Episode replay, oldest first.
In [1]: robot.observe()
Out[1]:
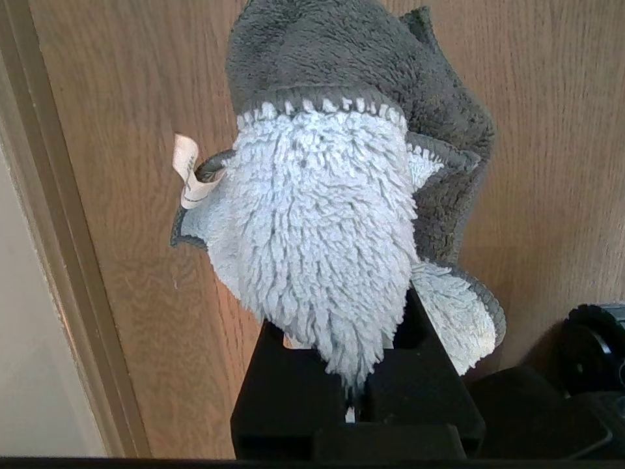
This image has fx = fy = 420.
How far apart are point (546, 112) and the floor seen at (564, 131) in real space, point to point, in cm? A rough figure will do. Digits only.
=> 3
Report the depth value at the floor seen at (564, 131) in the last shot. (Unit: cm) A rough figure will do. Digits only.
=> 44
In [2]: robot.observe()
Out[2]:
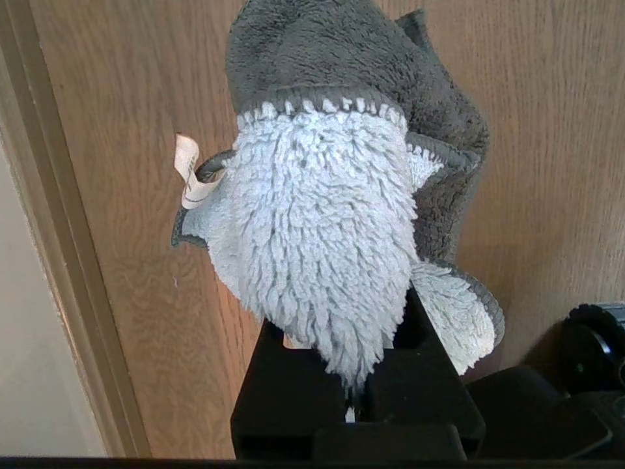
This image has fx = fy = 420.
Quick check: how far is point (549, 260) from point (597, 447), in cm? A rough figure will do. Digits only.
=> 23
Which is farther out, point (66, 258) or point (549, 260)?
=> point (549, 260)
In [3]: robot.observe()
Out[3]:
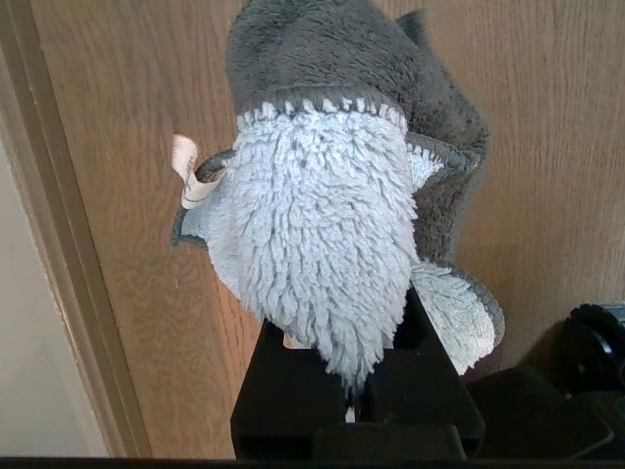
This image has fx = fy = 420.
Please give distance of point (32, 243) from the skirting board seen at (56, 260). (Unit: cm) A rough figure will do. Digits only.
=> 3
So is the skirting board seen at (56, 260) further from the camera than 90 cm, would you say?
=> nope
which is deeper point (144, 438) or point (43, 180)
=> point (144, 438)
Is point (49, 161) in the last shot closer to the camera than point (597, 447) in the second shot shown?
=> nope
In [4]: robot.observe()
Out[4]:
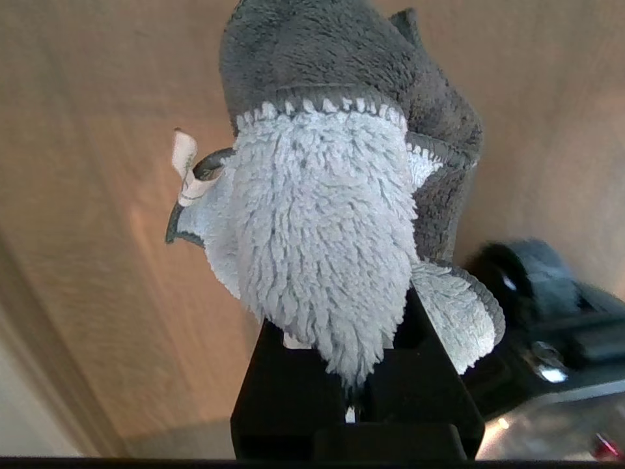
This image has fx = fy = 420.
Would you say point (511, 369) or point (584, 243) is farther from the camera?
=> point (584, 243)
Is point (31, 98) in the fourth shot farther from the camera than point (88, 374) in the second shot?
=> nope
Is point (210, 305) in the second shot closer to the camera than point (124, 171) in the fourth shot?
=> nope
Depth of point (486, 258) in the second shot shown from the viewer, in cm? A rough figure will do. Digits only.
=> 50
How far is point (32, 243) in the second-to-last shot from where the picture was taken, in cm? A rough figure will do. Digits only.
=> 40
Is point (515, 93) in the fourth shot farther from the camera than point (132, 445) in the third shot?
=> nope
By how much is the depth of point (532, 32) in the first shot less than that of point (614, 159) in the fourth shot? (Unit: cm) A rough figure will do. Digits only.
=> 15
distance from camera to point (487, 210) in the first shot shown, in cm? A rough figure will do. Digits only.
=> 48
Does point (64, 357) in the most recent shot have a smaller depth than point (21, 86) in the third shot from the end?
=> nope
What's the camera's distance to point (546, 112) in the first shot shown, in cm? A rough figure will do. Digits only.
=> 43
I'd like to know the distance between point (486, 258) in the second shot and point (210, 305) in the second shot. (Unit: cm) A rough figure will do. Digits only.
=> 33
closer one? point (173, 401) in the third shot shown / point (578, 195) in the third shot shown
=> point (578, 195) in the third shot shown
